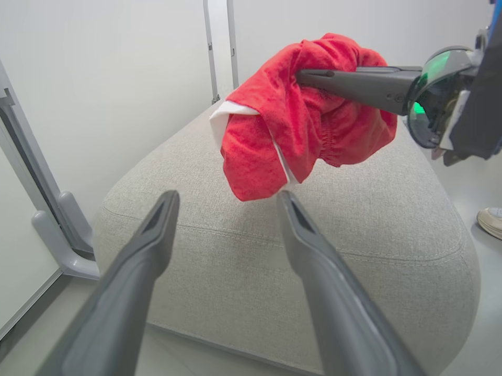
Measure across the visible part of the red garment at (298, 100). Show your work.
True size ≈ 8.8 cm
Opposite edges: (280, 51), (320, 157)
Size in the image = √((320 − 280)² + (157 − 51)²) = 113 px
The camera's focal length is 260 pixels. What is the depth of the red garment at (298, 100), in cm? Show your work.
Distance from the camera = focal length × true size ÷ size in the image = 260 × 8.8 ÷ 113 = 20.2 cm
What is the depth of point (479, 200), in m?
0.847
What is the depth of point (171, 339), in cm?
54.4
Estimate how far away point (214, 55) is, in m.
1.439
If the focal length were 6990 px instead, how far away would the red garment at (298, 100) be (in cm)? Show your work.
Distance from the camera = focal length × true size ÷ size in the image = 6990 × 8.8 ÷ 113 = 544.4 cm
